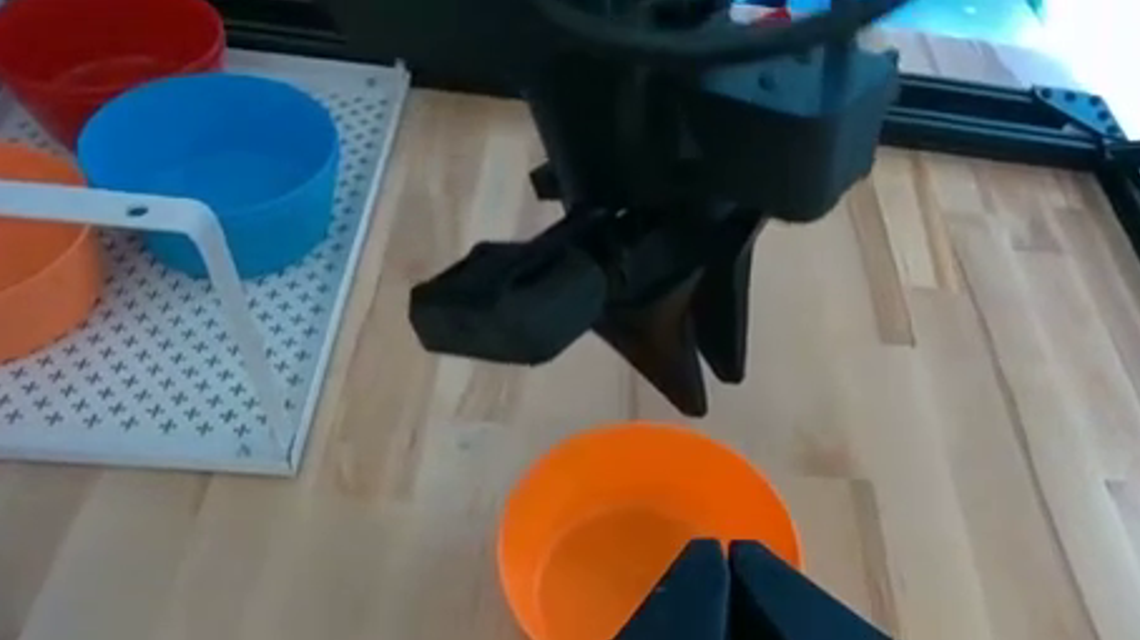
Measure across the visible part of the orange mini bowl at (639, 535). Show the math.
True size: about 11.7 cm
Edges: (504, 588), (753, 469)
Apparent size = sqrt((753 - 504)^2 + (588 - 469)^2) = 276 px
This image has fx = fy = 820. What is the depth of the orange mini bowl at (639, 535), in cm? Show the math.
Depth = focal length * true size / apparent size = 820 * 11.7 / 276 = 34.8 cm
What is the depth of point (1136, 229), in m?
0.575
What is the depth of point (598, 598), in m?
0.348
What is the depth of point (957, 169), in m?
0.594
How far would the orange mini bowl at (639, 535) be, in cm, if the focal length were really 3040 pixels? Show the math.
Depth = focal length * true size / apparent size = 3040 * 11.7 / 276 = 128.9 cm
